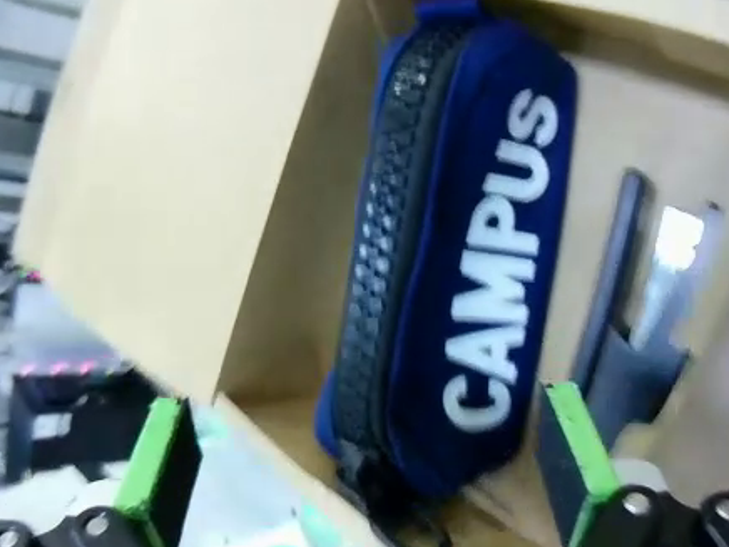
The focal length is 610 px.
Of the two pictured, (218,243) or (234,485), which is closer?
(218,243)

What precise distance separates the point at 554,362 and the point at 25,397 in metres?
1.841

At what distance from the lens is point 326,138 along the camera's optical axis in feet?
0.913

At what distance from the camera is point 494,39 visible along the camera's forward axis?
217 mm

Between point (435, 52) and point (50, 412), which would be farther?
point (50, 412)

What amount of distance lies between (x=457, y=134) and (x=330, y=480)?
154 millimetres

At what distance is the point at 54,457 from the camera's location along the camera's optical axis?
5.539ft

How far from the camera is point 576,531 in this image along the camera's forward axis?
102 millimetres

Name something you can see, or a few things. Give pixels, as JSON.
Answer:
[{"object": "black stapler", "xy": [627, 382]}]

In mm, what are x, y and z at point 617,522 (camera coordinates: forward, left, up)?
(91, -43, -42)

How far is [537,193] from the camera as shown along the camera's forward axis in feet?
0.845

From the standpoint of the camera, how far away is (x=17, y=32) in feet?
8.116

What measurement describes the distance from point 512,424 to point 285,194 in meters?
0.148

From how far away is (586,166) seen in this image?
0.263m

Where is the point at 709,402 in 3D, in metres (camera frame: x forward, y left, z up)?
(0.226, -0.146, -0.055)

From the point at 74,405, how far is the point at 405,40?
1.834 m

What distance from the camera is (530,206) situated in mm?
257

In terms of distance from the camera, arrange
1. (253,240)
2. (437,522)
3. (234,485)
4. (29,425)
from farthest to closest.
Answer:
(29,425), (234,485), (253,240), (437,522)
